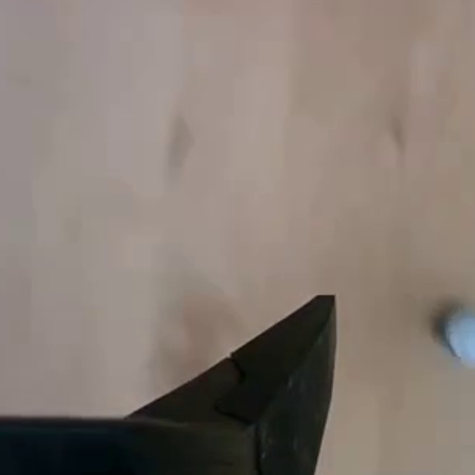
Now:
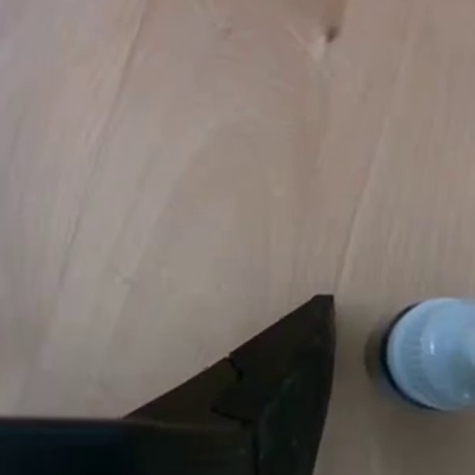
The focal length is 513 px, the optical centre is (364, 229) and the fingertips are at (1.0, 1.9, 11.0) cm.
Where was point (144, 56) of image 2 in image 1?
[289, 161]
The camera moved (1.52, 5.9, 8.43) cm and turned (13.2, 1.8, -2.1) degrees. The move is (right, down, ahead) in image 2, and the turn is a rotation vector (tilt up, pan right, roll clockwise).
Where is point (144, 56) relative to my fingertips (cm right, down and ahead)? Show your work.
Same point in image 1: (289, 161)
Lens distortion: small
Without the rotation = (289, 161) rotated by (-13.2, -1.8, 2.1) degrees = (273, 277)
Parallax in y = 277 - 56 = 221 px
Pixels from centre = 277 - 229 = 48 px
Depth = (focal length × move down - pixels from centre × move ahead) / parallax = (513 × 5.9 - 48 × 8.43) / 221 = (3026.7 - 404.64) / 221 = 2622.06 / 221 = 11.9 cm
Right of the camera = (x - centre x) × depth / focal length = (144 - 364) × 11.9 / 513 = -5.1 cm
Down from the camera = (y - centre y) × depth / focal length = (56 - 229) × 11.9 / 513 = -4.0 cm
Offset = (right, down, depth) - fingertips = (-5.1, -4.0, 11.9) - (1.0, 1.9, 11.0) = (-6.1, -5.9, 0.9) cm
Would the fingertips close on that exact spot? no
